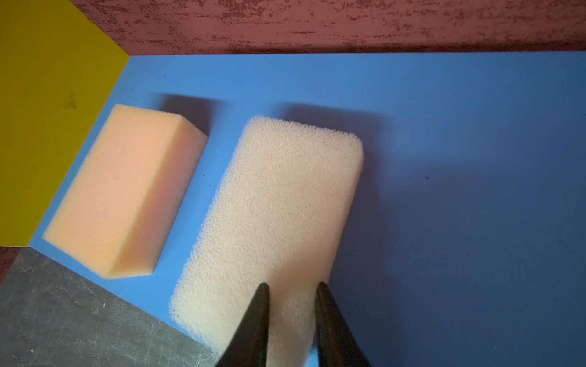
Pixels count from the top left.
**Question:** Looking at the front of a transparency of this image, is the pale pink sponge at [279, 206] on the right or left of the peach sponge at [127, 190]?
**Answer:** Right

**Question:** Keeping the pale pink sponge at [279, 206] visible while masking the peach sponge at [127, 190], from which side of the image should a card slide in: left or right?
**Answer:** Left

